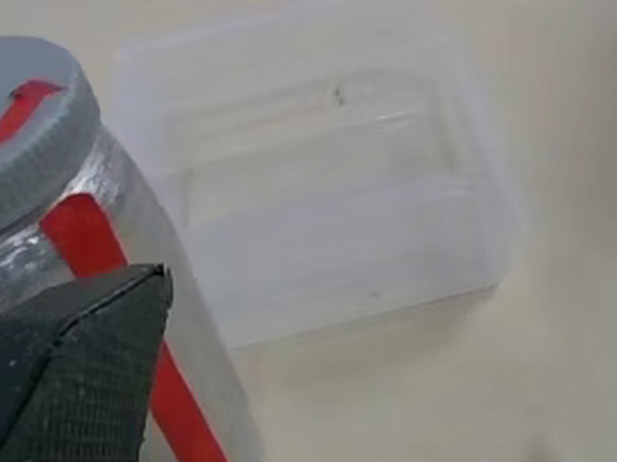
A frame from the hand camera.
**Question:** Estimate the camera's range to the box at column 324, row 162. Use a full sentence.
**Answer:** The z-distance from the camera to the box at column 324, row 162 is 0.287 m.

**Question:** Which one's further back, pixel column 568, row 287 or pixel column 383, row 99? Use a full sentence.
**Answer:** Of pixel column 568, row 287 and pixel column 383, row 99, the one sitting further away is pixel column 383, row 99.

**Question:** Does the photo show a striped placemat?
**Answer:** No.

